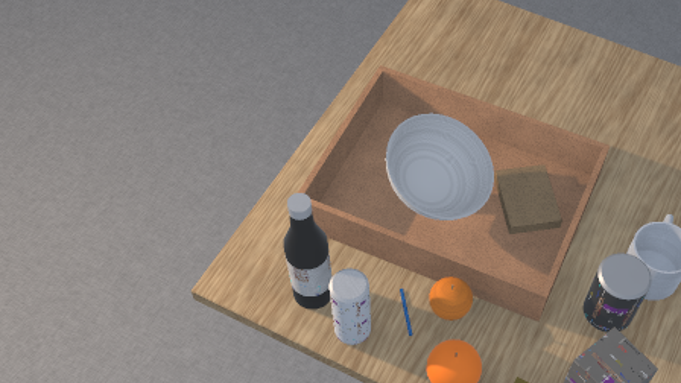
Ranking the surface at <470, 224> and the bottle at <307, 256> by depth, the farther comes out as the surface at <470, 224>.
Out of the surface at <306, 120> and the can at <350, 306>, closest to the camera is the can at <350, 306>.
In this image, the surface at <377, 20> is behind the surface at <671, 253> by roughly 1.61 m.
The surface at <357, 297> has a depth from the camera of 1.07 m.
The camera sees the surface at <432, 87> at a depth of 1.36 m.
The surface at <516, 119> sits 1.32 m from the camera.
